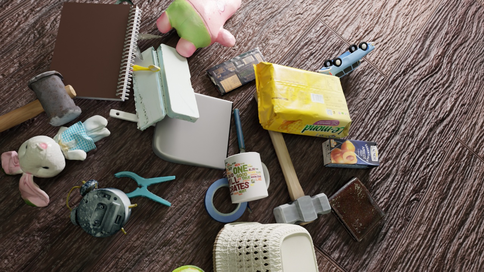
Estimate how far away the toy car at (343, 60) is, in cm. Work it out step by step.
Opposite edges: (322, 73), (373, 42)
Physical size ≈ 15.5 cm
Size in the image = √((373 − 322)² + (73 − 42)²) = 60 px
Focal length ≈ 350 px
Depth = focal length × physical size / size in the image = 350 × 15.5 / 60 = 90.4 cm
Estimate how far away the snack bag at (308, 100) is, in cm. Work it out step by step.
Opposite edges: (256, 95), (347, 107)
Physical size ≈ 21.3 cm
Size in the image = √((347 − 256)² + (107 − 95)²) = 92 px
Depth = focal length × physical size / size in the image = 350 × 21.3 / 92 = 81.0 cm
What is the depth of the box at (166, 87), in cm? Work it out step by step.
Opposite edges: (161, 43), (173, 118)
Physical size ≈ 16.0 cm
Size in the image = √((173 − 161)² + (118 − 43)²) = 76 px
Depth = focal length × physical size / size in the image = 350 × 16.0 / 76 = 73.7 cm
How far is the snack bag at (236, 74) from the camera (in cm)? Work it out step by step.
Opposite edges: (213, 83), (264, 58)
Physical size ≈ 13.7 cm
Size in the image = √((264 − 213)² + (83 − 58)²) = 57 px
Depth = focal length × physical size / size in the image = 350 × 13.7 / 57 = 84.1 cm
